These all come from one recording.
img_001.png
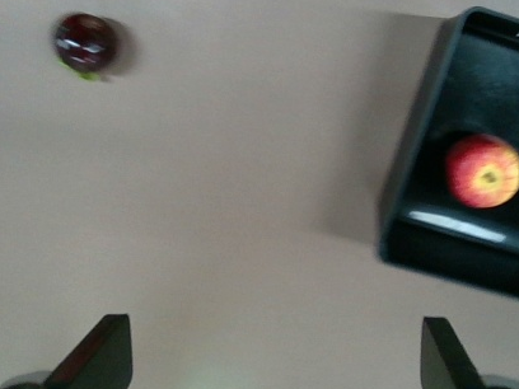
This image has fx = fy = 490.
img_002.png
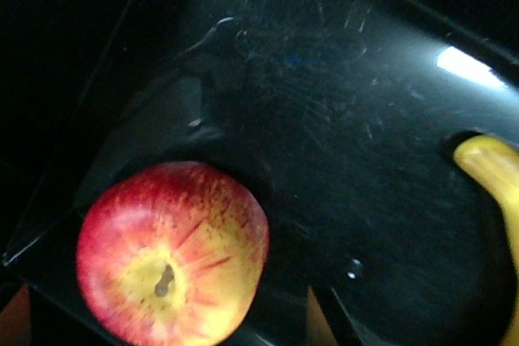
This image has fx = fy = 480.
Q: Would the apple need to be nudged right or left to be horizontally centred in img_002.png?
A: right
